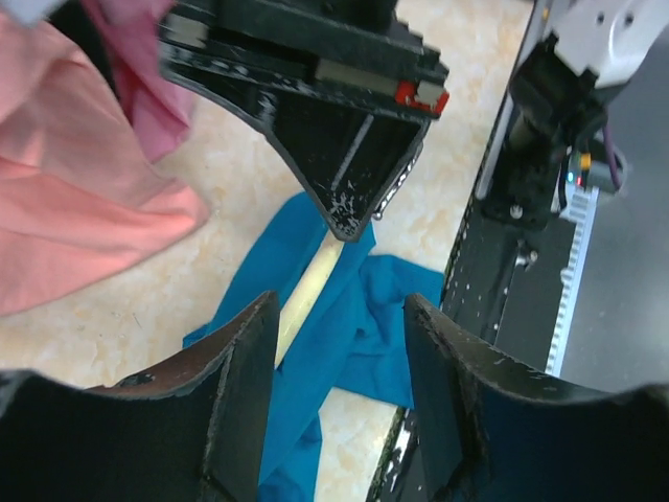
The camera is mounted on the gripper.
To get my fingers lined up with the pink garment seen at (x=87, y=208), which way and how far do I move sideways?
27.2 cm to the left
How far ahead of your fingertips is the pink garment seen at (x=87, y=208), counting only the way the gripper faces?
around 22.8 cm
